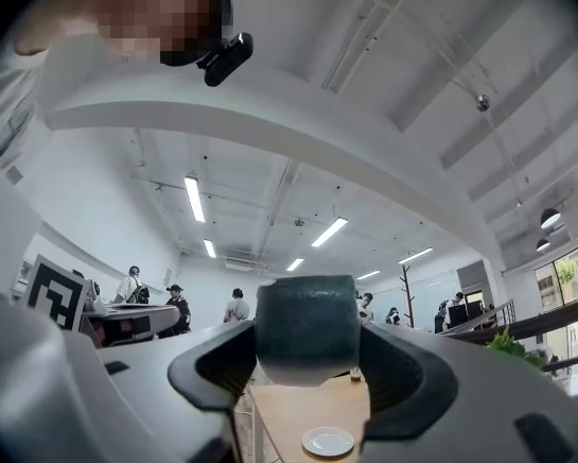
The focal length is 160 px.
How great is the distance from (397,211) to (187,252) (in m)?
7.283

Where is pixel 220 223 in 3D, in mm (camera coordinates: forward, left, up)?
(4395, 1938, 238)

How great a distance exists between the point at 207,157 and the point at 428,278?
23.171 ft

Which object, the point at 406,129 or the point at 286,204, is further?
the point at 286,204

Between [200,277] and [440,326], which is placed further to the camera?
[200,277]

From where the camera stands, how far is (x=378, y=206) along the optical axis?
351.5 cm

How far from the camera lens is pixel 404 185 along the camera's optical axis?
114.2cm

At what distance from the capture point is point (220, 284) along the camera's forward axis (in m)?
5.801

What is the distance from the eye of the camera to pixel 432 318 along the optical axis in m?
3.581

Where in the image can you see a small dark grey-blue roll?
[305, 328]

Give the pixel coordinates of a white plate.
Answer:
(328, 442)

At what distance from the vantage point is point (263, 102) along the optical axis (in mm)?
1008

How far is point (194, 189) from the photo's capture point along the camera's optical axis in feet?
7.978

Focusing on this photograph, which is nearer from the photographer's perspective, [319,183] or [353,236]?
[319,183]

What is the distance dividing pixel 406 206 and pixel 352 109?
127.6cm

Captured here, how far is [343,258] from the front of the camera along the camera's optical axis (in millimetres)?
6172

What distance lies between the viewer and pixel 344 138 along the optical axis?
1108 mm

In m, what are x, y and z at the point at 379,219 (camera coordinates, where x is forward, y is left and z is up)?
(3.923, -2.414, 0.361)

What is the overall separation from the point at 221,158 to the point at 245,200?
1.092m
